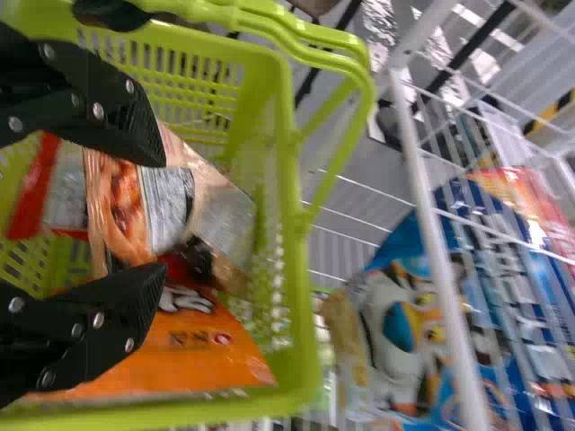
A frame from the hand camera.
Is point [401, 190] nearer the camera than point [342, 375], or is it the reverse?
Point [342, 375]
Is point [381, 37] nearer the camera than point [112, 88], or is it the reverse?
Point [112, 88]
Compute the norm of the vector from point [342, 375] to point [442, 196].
24.9 cm
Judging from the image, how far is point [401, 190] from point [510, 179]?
154.3 cm
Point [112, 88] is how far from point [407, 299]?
35.5 cm
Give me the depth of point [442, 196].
40.0 cm
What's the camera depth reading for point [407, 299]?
39.1 cm
